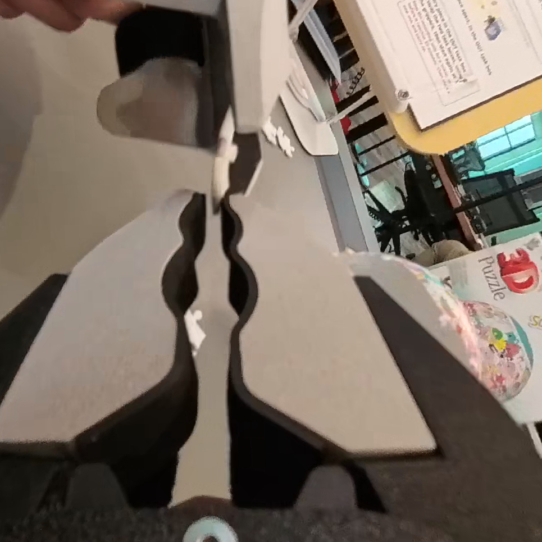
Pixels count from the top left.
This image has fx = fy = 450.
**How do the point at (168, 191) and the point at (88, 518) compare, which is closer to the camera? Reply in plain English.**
the point at (88, 518)

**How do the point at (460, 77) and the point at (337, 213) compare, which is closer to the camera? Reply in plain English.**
the point at (460, 77)

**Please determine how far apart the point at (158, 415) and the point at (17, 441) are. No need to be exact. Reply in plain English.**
It's about 2 cm.

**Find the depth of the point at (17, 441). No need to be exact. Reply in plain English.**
Approximately 6 cm.

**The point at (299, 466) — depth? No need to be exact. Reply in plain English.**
The camera is 7 cm from the point at (299, 466).

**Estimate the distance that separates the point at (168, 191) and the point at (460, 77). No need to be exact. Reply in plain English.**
Around 39 cm, point to point.

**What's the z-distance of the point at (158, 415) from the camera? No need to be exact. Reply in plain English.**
7 cm, roughly.

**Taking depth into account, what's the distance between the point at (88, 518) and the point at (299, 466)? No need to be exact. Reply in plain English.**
I'd say 3 cm.

